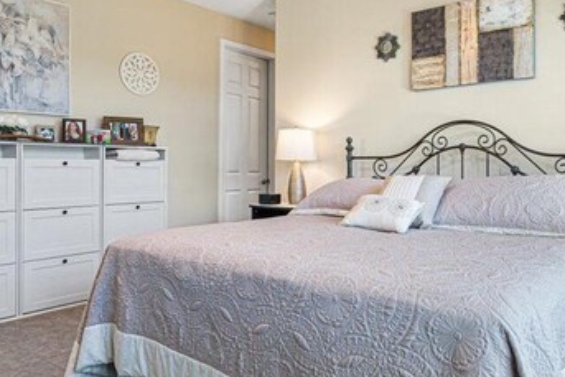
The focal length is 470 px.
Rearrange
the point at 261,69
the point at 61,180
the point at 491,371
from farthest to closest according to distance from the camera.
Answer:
the point at 261,69 → the point at 61,180 → the point at 491,371

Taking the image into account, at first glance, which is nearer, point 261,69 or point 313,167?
point 313,167

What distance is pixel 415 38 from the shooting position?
337 cm

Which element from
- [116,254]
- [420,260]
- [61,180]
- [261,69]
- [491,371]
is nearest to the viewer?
[491,371]

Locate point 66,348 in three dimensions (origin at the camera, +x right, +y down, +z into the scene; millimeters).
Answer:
(-1221, 921, 2925)

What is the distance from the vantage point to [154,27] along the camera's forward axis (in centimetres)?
446

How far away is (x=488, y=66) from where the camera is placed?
118 inches

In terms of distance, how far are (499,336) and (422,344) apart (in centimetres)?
19

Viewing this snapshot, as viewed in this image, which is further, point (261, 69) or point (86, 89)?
point (261, 69)

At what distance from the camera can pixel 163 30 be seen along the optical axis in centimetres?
453

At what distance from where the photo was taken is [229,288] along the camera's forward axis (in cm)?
166

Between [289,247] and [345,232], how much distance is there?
1.66 ft

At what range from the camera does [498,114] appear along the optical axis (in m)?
3.00

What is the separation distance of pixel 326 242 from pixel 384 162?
1766 millimetres

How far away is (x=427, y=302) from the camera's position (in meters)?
1.18

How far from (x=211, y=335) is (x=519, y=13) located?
105 inches

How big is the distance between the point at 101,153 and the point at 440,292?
10.6ft

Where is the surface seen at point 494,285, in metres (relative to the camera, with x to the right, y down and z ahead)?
(0.59, 0.27, 1.24)

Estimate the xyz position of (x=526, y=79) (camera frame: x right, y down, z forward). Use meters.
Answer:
(1.57, -0.70, 2.86)

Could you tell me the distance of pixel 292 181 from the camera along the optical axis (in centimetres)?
405

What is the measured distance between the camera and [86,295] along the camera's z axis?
387cm

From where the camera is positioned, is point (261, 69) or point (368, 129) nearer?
point (368, 129)

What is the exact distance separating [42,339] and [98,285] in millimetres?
1175
